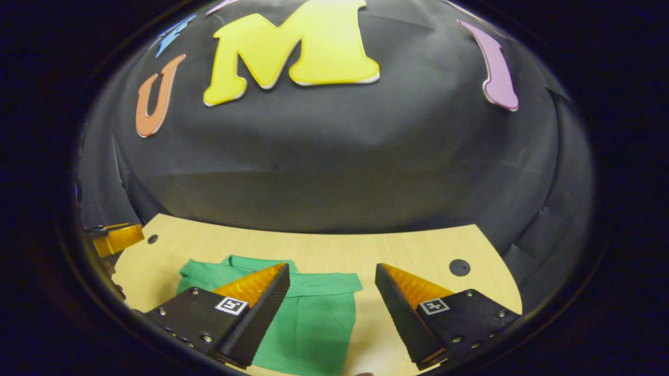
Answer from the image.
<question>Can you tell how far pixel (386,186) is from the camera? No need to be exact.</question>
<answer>29cm</answer>
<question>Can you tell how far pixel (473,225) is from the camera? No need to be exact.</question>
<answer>35cm</answer>
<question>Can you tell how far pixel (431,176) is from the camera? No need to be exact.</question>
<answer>28cm</answer>
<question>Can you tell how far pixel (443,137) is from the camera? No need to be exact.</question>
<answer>24cm</answer>
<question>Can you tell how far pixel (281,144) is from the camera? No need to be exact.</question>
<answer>25cm</answer>
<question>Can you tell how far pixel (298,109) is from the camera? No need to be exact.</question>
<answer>22cm</answer>
